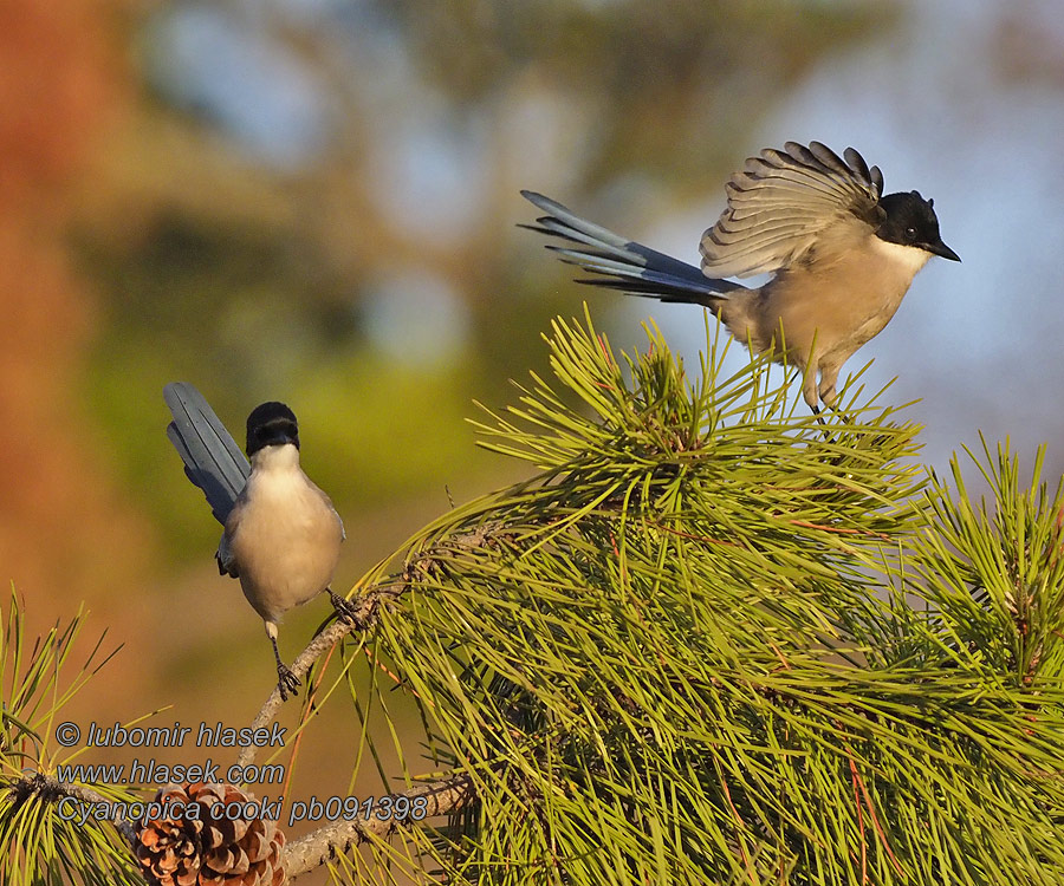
Input: What's the z-distance of the perched bird near (787, 241) from the camera? (in centimetres) Round it. Don't use digits.
Output: One hundred fourteen centimetres.
